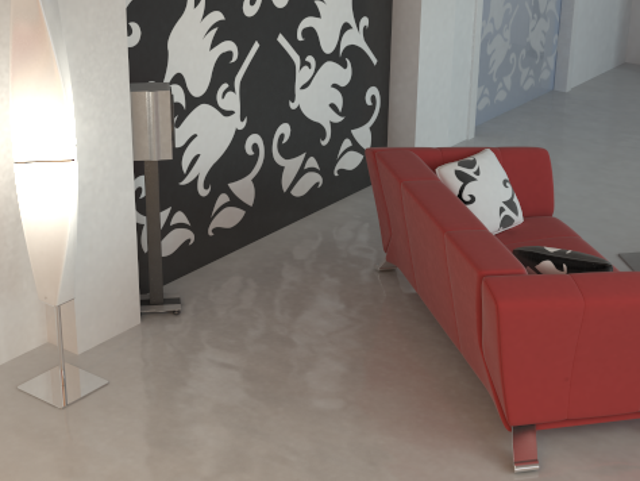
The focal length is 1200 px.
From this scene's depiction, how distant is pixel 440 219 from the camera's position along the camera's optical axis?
4.94 meters

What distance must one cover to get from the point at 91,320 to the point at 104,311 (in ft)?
0.29

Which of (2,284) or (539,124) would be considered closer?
(2,284)

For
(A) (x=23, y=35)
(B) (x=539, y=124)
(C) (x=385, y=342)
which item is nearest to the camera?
(A) (x=23, y=35)

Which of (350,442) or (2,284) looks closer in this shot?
(350,442)

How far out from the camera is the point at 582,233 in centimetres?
676

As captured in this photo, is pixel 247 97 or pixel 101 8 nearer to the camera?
pixel 101 8

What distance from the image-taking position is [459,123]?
26.8 feet

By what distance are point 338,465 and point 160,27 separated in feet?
7.35

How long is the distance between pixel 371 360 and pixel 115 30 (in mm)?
1826

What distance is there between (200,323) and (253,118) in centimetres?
124

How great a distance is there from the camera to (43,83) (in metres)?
4.48

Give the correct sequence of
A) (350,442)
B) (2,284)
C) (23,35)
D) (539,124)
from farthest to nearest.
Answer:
(539,124)
(2,284)
(350,442)
(23,35)

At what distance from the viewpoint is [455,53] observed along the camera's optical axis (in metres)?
7.88

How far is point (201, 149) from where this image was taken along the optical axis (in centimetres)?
602

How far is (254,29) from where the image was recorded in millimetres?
6123

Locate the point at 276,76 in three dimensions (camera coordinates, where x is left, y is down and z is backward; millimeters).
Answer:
(235, -876, -6370)

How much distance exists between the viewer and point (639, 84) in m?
9.64

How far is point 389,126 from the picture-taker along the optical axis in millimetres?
7407

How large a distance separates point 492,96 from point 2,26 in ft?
15.1

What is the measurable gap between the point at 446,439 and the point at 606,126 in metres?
4.44

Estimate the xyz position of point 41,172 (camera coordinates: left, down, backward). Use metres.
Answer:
(1.08, -0.26, -4.60)

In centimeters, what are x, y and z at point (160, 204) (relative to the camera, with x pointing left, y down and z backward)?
(79, -18, -586)
